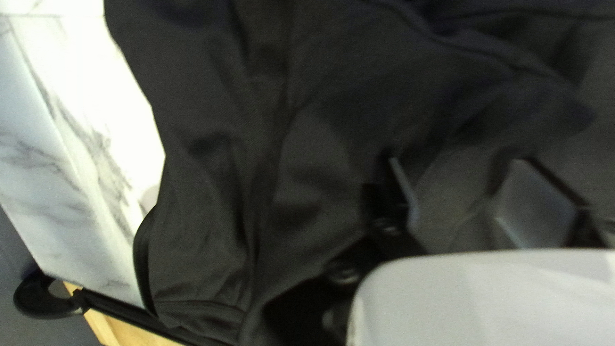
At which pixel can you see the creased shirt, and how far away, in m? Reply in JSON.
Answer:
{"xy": [212, 192], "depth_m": 0.217}

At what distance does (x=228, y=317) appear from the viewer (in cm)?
25.5

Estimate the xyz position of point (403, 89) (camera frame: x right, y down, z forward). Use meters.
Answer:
(0.041, -0.040, 0.150)

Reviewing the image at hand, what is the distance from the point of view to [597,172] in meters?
0.144

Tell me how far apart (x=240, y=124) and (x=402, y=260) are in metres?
0.139

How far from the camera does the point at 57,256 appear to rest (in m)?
0.405

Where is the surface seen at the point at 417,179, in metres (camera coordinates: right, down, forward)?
(0.051, -0.001, 0.164)

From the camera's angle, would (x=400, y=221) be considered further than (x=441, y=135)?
No

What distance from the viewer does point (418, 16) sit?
0.450 feet

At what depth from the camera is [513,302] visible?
66mm

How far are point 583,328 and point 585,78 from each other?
0.355 feet

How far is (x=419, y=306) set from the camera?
0.221 ft

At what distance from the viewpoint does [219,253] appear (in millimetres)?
248

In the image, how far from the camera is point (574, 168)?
14.5 cm

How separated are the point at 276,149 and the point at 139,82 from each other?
3.37 inches

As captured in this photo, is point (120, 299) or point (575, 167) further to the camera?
point (120, 299)

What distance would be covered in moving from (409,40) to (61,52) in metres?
0.229

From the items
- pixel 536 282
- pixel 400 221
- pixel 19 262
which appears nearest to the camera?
pixel 536 282
